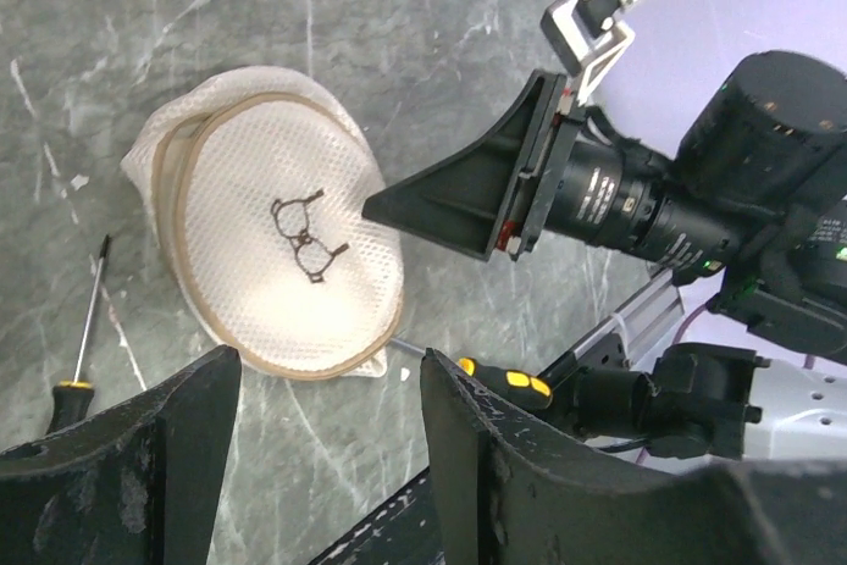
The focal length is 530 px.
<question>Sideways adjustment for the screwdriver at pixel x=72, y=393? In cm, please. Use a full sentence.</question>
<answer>Measured left/right from the fingertips, the screwdriver at pixel x=72, y=393 sits 12.3 cm left.</answer>
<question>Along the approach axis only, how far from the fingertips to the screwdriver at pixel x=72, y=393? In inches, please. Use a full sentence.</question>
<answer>The screwdriver at pixel x=72, y=393 lies ahead of the gripper tips, along the gripper axis, by 1.4 in.</answer>
